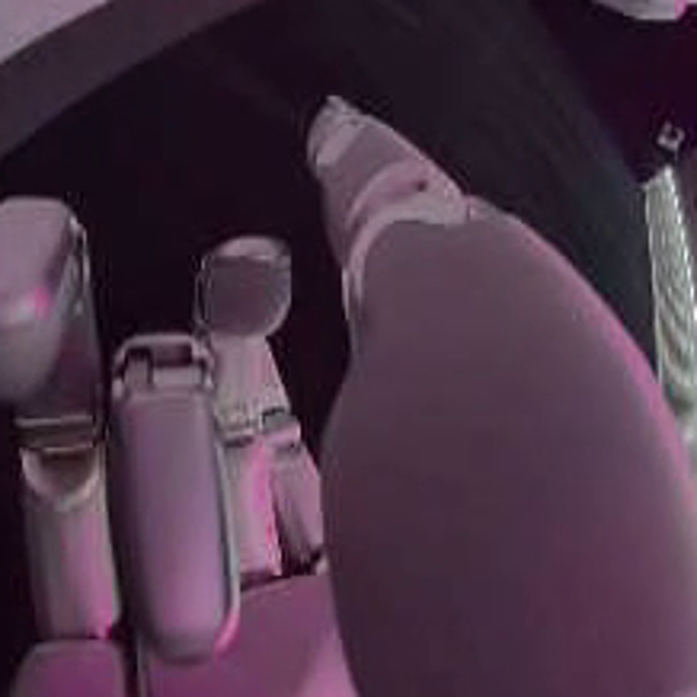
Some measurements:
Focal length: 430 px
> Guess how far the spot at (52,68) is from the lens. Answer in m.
Somewhere near 0.224 metres.
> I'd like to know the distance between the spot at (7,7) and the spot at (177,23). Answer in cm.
19.4 centimetres or so.
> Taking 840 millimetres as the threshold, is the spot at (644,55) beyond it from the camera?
Yes
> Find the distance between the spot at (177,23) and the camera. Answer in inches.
Somewhere near 12.6 inches.
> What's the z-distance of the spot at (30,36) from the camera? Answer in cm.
About 17.8 centimetres from the camera.
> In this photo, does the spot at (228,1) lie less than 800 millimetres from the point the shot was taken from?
Yes
